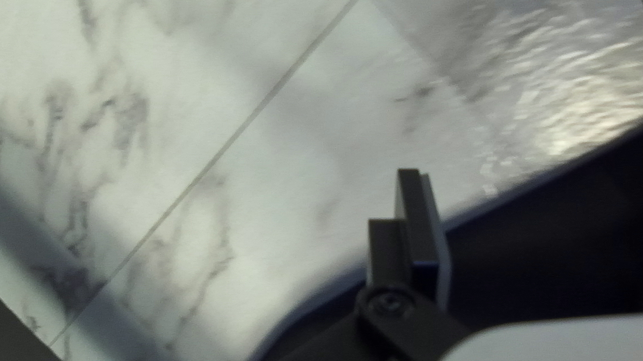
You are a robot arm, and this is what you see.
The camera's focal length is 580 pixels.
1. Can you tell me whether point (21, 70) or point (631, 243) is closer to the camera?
Point (631, 243).
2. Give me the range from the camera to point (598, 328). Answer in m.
0.074 m.
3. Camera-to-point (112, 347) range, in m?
0.459 m.
